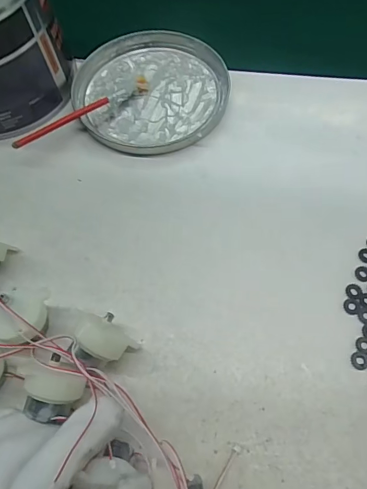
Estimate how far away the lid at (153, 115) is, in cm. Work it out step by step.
Edge pixels: (71, 91), (230, 91)
Real span ≈ 13.6 cm
Apparent span = 230 − 71 = 159 px
Focal length ≈ 390 px
Depth = focal length × real span ÷ apparent span = 390 × 13.6 ÷ 159 = 33.4 cm
